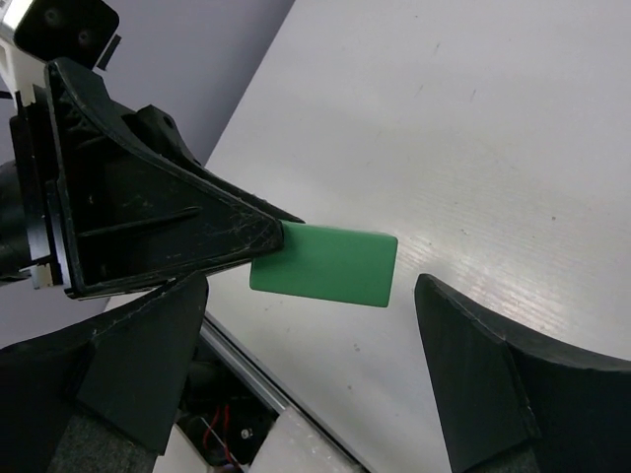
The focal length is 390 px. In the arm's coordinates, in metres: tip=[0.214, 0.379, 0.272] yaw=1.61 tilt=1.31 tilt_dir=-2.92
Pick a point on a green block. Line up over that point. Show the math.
Green block: at (325, 263)
Spot straight below the gripper: (323, 288)
Error right in the picture ≈ 0.002 m
Error up in the picture ≈ 0.010 m
Picture right, in the arm's axes = (cos(yaw), sin(yaw)) = (cos(1.61), sin(1.61)) = (-0.039, 0.999)
Picture up, in the arm's axes = (-sin(yaw), cos(yaw)) = (-0.999, -0.039)
Move = error right × picture right + error up × picture up = 0.002 × (-0.039, 0.999) + 0.010 × (-0.999, -0.039) = (-0.010, 0.002) m
Goal = tip + move = (0.214, 0.379) + (-0.010, 0.002) = (0.204, 0.381) m
Distance to move = √((-0.010)² + 0.002²) = 0.010 m
Lined up before the move (within 0.02 m)? 0.010 < 0.02, so yes
